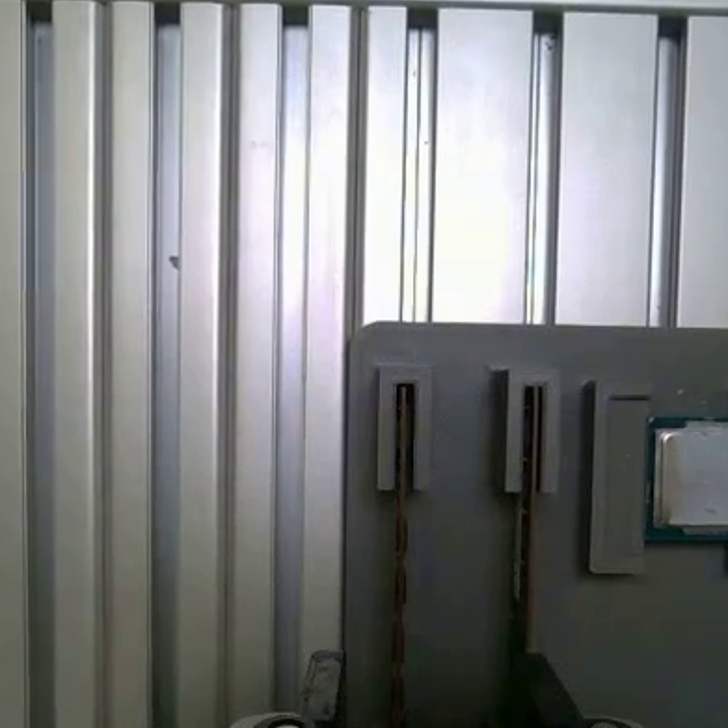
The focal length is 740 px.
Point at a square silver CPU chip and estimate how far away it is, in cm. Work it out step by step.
Location: (704, 485)
Edge pixels: (707, 419), (707, 539)
Size in the image = 539 - 419 = 120 px
Actual size: about 3.6 cm
Depth = focal length * actual size / size in the image = 740 * 3.6 / 120 = 22.2 cm
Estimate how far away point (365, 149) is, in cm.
23.1
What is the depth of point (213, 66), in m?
0.229
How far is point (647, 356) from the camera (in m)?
0.226
